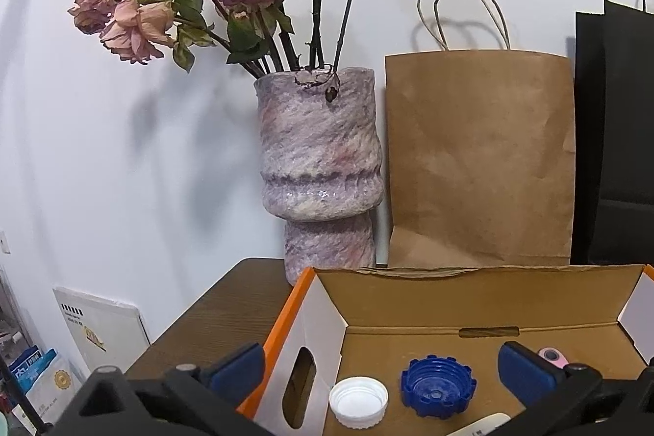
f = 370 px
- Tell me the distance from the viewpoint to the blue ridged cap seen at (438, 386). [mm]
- Roughly 249 millimetres.
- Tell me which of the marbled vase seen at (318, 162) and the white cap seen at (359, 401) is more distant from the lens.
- That's the marbled vase.
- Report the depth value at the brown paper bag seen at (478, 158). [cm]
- It's roughly 36.1 centimetres from the lens.
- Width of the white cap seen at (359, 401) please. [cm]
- Approximately 4.2 centimetres.
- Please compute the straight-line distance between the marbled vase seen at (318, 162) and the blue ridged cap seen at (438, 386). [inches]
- About 8.7 inches, straight-line.
